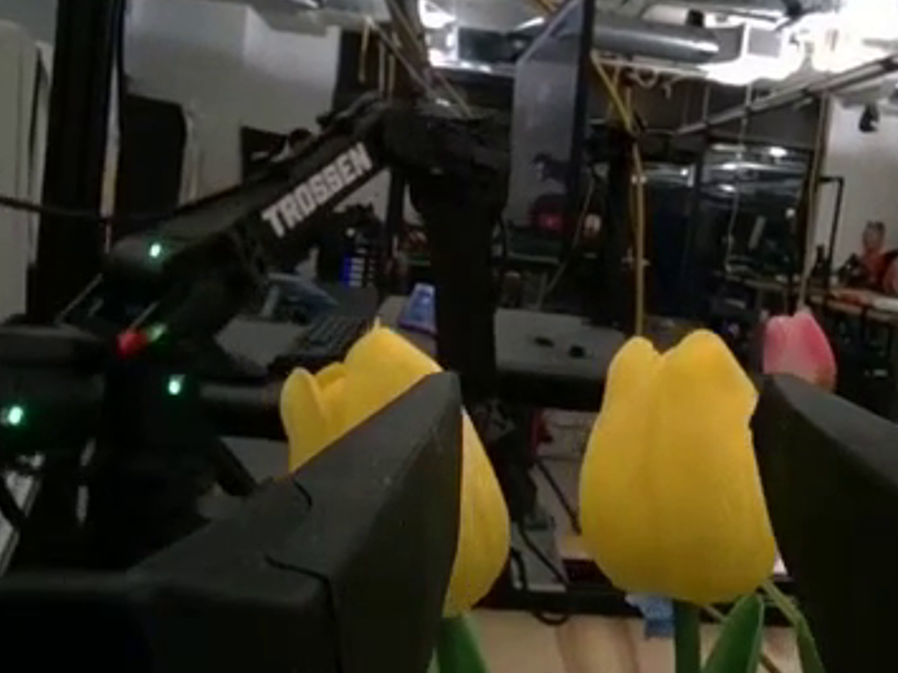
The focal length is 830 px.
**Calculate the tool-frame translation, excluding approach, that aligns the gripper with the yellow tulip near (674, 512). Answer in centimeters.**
right: 1.2 centimeters, down: 3.0 centimeters

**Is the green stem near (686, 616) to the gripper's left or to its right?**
right

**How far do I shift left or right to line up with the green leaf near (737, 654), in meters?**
right: 0.027 meters

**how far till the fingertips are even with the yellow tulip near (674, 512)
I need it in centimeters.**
approx. 1.7 centimeters

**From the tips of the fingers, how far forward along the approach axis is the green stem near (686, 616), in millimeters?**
approx. 17 millimeters

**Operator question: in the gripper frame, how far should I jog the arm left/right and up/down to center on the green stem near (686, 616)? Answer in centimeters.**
right: 1.5 centimeters, down: 5.2 centimeters

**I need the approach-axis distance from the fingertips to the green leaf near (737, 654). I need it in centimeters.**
approx. 2.4 centimeters

